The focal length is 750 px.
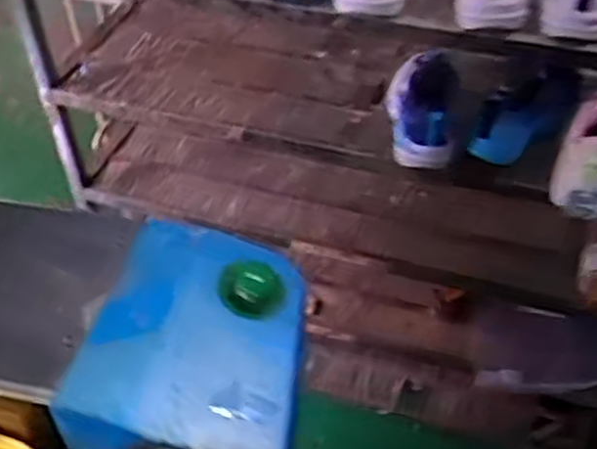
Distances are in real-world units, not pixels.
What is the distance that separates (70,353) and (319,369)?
39.04 inches

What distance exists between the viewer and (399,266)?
1.20 metres

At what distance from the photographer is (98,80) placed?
117.7cm

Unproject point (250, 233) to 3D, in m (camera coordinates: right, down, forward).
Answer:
(-0.083, 0.015, 1.309)

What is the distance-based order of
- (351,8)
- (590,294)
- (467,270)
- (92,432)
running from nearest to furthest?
(92,432)
(351,8)
(590,294)
(467,270)

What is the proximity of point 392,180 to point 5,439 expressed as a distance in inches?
33.00

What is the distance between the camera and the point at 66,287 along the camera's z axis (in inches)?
24.23

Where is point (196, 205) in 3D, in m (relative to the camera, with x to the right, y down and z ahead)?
(-0.175, -0.032, 1.293)

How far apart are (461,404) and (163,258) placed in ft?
3.23

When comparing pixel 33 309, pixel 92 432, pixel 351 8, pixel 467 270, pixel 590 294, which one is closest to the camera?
pixel 92 432

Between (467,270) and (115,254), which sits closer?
(115,254)

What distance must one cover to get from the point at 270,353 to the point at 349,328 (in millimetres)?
794

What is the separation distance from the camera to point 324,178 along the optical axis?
127.9 centimetres

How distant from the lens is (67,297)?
608 millimetres

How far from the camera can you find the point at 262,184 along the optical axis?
51.43 inches

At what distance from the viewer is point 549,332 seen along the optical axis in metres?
1.32

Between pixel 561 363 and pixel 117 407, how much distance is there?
1000mm

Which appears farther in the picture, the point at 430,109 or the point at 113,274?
the point at 430,109

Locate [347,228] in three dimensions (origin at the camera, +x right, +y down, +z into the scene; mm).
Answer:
(82, 7, 1270)

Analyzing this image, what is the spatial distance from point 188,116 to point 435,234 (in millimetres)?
443

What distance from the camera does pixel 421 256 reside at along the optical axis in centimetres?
122.2

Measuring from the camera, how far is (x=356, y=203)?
127.3cm

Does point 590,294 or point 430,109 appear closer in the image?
point 430,109
